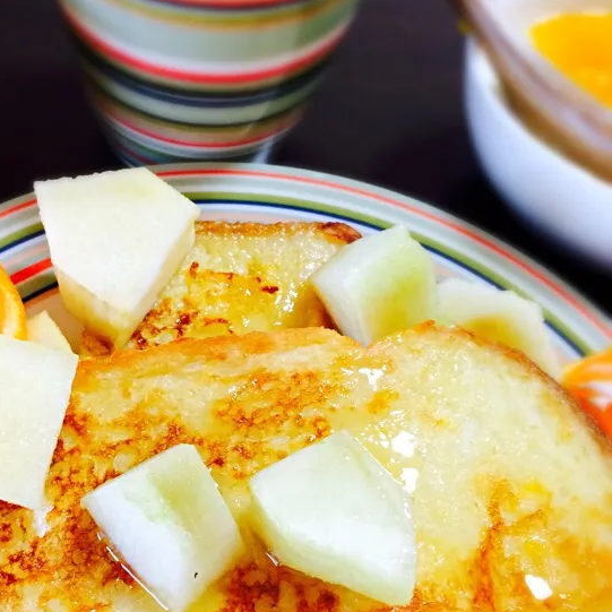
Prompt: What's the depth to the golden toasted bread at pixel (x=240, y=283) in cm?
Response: ~31.5cm

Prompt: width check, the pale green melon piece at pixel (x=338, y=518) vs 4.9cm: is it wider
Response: no

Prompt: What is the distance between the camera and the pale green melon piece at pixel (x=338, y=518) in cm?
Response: ~25.4cm

